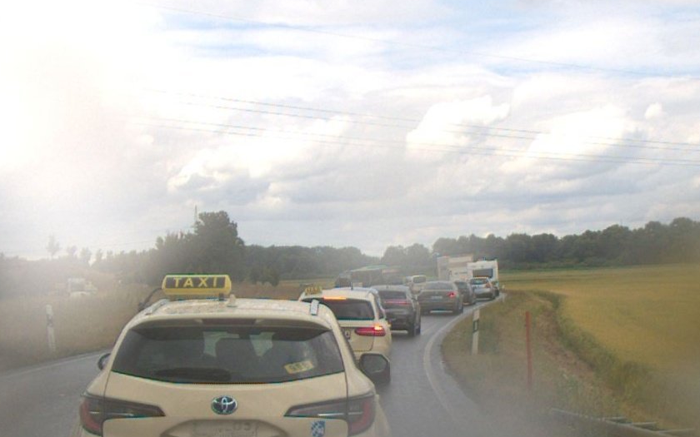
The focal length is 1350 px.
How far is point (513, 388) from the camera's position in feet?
62.1

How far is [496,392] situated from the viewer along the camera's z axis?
18.2 m

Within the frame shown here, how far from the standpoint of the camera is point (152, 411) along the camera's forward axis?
21.1ft

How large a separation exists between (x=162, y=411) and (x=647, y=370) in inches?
949

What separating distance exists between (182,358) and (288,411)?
111cm

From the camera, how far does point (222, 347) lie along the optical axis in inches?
279

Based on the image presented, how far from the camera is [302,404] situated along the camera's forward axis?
653 cm

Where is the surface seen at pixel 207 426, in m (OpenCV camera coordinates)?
(-0.68, 0.96, 6.43)

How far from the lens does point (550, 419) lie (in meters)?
14.4

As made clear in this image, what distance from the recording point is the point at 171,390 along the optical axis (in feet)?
21.3

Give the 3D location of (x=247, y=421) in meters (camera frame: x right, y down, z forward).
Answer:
(-0.50, 0.94, 6.45)

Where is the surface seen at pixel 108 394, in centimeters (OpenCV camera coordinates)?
(-119, 83, 657)

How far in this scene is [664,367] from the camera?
28654mm

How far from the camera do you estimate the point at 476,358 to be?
25.4m
